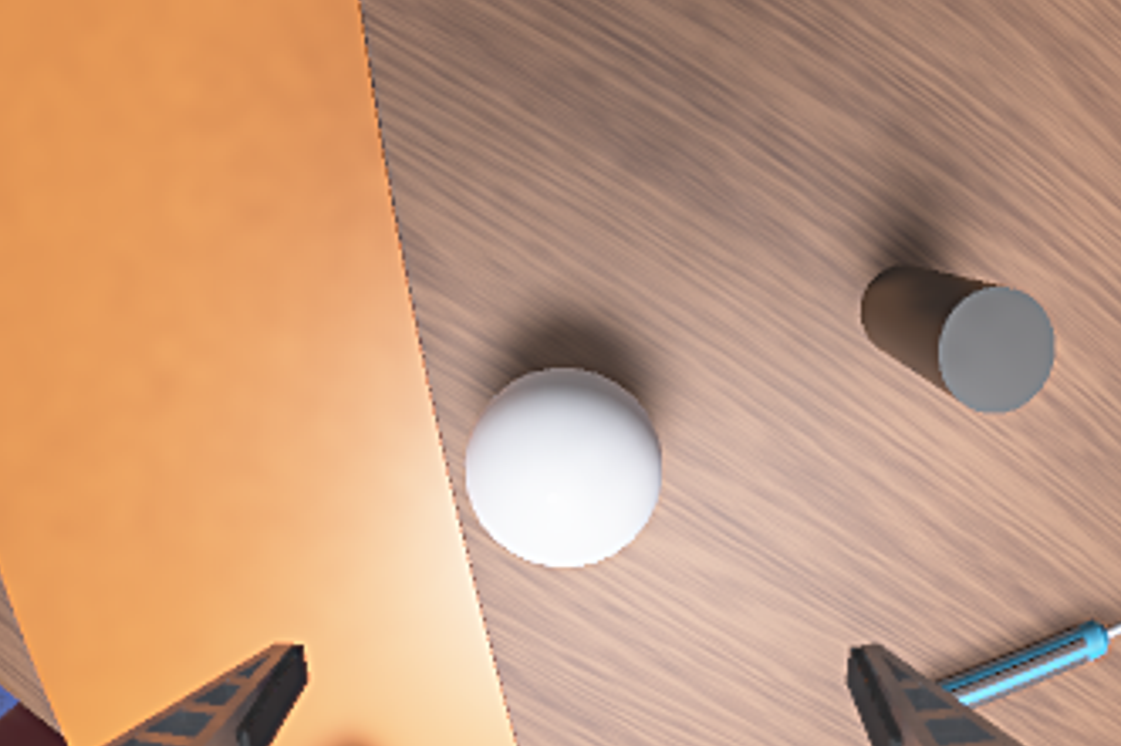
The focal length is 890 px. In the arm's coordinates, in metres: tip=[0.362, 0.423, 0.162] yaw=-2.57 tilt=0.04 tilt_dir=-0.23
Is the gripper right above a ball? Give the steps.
Ball: at (565, 467)
Where the gripper would land: (604, 494)
Gap right in the image ≈ -0.010 m
Gap up in the image ≈ 0.009 m
Image right, in the arm's axes = (cos(yaw), sin(yaw)) = (cos(-2.57), sin(-2.57)) = (-0.841, -0.541)
Image up, in the arm's axes = (-sin(yaw), cos(yaw)) = (0.541, -0.841)
Move = gap right × image right + gap up × image up = -0.010 × (-0.841, -0.541) + 0.009 × (0.541, -0.841) = (0.013, -0.002) m
Target = tip + move = (0.362, 0.423) + (0.013, -0.002) = (0.375, 0.421) m
Distance to move = √(0.013² + (-0.002)²) = 0.013 m
Lined up (within 0.02 m)? 0.013 < 0.02, so yes
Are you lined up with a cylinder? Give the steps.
Cylinder: at (960, 335)
Where the gripper would land: (604, 494)
Gap right in the image ≈ 0.082 m
Gap up in the image ≈ 0.046 m
Image right, in the arm's axes = (cos(yaw), sin(yaw)) = (cos(-2.57), sin(-2.57)) = (-0.841, -0.541)
Image up, in the arm's axes = (-sin(yaw), cos(yaw)) = (0.541, -0.841)
Move = gap right × image right + gap up × image up = 0.082 × (-0.841, -0.541) + 0.046 × (0.541, -0.841) = (-0.044, -0.083) m
Target = tip + move = (0.362, 0.423) + (-0.044, -0.083) = (0.318, 0.340) m
Distance to move = √((-0.044)² + (-0.083)²) = 0.094 m
Lined up (within 0.02 m)? 0.094 ≥ 0.02, so no
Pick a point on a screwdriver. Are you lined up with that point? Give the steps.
Screwdriver: at (1055, 653)
Where the gripper would land: (604, 494)
Gap right in the image ≈ 0.153 m
Gap up in the image ≈ -0.074 m
Image right, in the arm's axes = (cos(yaw), sin(yaw)) = (cos(-2.57), sin(-2.57)) = (-0.841, -0.541)
Image up, in the arm's axes = (-sin(yaw), cos(yaw)) = (0.541, -0.841)
Move = gap right × image right + gap up × image up = 0.153 × (-0.841, -0.541) + (-0.074) × (0.541, -0.841) = (-0.169, -0.021) m
Target = tip + move = (0.362, 0.423) + (-0.169, -0.021) = (0.193, 0.402) m
Distance to move = √((-0.169)² + (-0.021)²) = 0.170 m
Lined up (within 0.02 m)? 0.170 ≥ 0.02, so no
